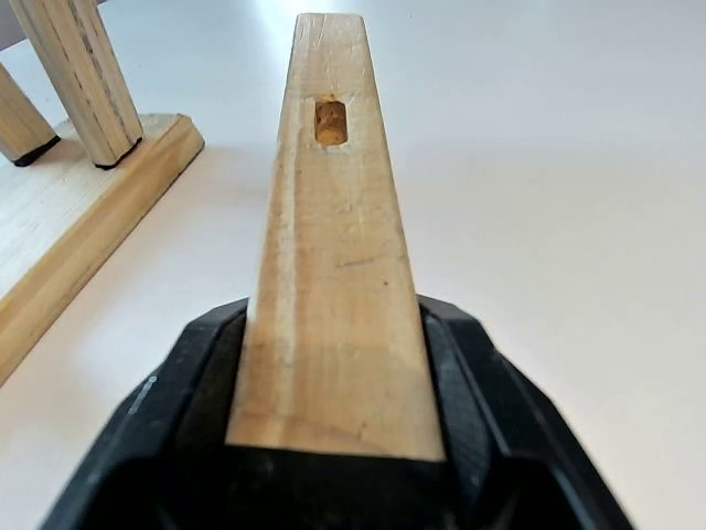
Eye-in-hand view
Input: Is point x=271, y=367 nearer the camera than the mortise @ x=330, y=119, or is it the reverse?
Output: point x=271, y=367
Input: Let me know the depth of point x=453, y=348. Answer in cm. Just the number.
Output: 6.4
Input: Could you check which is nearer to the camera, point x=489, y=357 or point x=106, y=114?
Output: point x=489, y=357
